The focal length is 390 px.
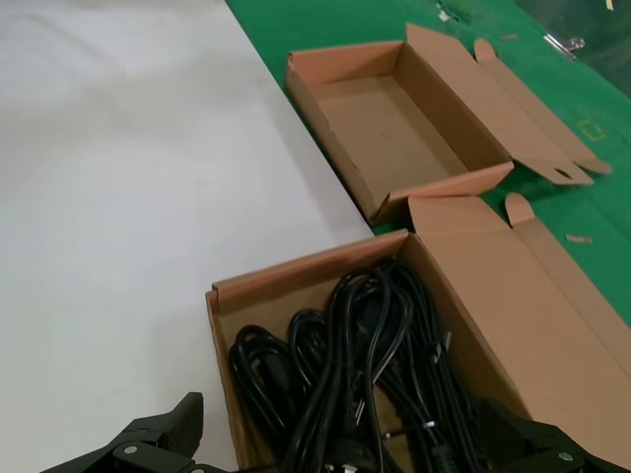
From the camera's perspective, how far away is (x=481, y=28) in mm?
708

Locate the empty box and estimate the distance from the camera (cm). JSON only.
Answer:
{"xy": [394, 129], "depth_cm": 51.1}

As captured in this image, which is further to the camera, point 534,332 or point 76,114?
point 76,114

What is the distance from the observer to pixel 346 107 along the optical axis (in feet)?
1.689

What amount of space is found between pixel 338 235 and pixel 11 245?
0.292 metres

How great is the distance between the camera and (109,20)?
520mm

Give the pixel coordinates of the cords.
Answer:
(365, 366)

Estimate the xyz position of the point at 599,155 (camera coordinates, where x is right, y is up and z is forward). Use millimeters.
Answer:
(418, 125, 566)

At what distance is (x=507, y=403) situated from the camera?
287mm

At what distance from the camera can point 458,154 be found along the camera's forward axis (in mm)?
505

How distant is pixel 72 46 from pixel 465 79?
1.720 ft

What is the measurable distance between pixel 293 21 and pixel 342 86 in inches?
6.30

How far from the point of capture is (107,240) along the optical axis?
13.63 inches

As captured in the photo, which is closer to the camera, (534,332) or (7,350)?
(7,350)

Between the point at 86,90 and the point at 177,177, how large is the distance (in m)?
0.172

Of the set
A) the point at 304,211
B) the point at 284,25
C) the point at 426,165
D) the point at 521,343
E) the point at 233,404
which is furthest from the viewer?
the point at 284,25

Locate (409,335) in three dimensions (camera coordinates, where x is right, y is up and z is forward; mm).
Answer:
(76, -80, 319)

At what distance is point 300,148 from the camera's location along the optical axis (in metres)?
0.453

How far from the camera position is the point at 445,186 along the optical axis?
15.84 inches
